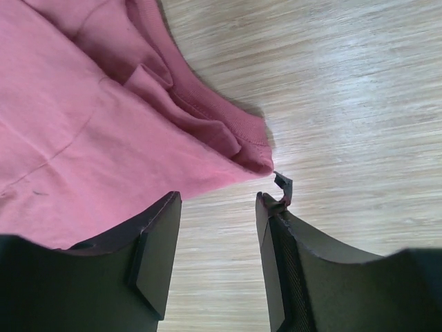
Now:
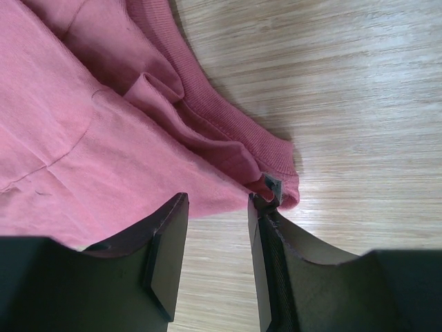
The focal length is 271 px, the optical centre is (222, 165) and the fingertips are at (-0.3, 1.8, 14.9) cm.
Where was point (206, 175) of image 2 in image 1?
[195, 153]
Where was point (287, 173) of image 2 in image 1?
[261, 144]
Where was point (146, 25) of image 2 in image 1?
[142, 27]
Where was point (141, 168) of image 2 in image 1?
[135, 155]
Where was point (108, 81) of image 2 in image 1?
[110, 75]
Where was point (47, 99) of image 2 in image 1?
[56, 92]
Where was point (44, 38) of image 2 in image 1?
[57, 41]
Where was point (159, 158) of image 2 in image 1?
[153, 143]
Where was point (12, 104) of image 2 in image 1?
[20, 104]
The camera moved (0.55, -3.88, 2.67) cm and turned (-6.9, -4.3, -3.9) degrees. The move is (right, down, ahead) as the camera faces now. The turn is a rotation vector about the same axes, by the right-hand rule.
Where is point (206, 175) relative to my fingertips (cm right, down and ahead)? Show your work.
Same point in image 1: (195, 153)
Lens distortion: small
With the camera's turn undone = (195, 153) rotated by (6.9, 4.3, 3.9) degrees = (217, 119)
Parallax in y = 119 - 175 = -56 px
Pixels from centre = 119 - 165 = -46 px
Depth = (focal length * move down - pixels from centre * move ahead) / parallax = (271 * (-3.88) - (-46) * 2.67) / (-56) = (-1051.48 - (-122.82)) / (-56) = -928.66 / (-56) = 16.6 cm
Right of the camera = (x - centre x) * depth / focal length = (206 - 222) * 16.6 / 271 = -1.0 cm
Down from the camera = (y - centre y) * depth / focal length = (175 - 165) * 16.6 / 271 = 0.6 cm
Offset = (right, down, depth) - fingertips = (-1.0, 0.6, 16.6) - (-0.3, 1.8, 14.9) = (-0.7, -1.2, 1.7) cm
Between the fingers? no
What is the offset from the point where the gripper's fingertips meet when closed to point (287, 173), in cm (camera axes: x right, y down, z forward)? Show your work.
Same point in image 1: (261, 144)
Lens distortion: small
With the camera's turn undone = (261, 144) rotated by (6.9, 4.3, 3.9) degrees = (285, 114)
Parallax in y = 114 - 173 = -59 px
Pixels from centre = 114 - 165 = -51 px
Depth = (focal length * move down - pixels from centre * move ahead) / parallax = (271 * (-3.88) - (-51) * 2.67) / (-59) = (-1051.48 - (-136.17)) / (-59) = -915.31 / (-59) = 15.5 cm
Right of the camera = (x - centre x) * depth / focal length = (287 - 222) * 15.5 / 271 = 3.7 cm
Down from the camera = (y - centre y) * depth / focal length = (173 - 165) * 15.5 / 271 = 0.5 cm
Offset = (right, down, depth) - fingertips = (3.7, 0.5, 15.5) - (-0.3, 1.8, 14.9) = (4.0, -1.3, 0.6) cm
Between the fingers? maybe
